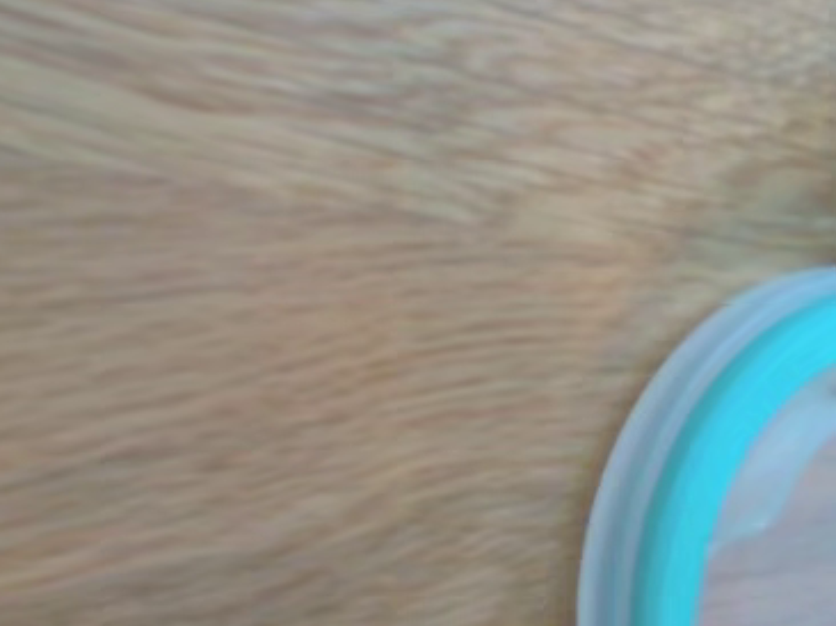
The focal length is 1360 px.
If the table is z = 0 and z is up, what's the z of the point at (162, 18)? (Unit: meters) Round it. 0.00 m.
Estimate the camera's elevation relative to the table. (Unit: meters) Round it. 0.11 m.
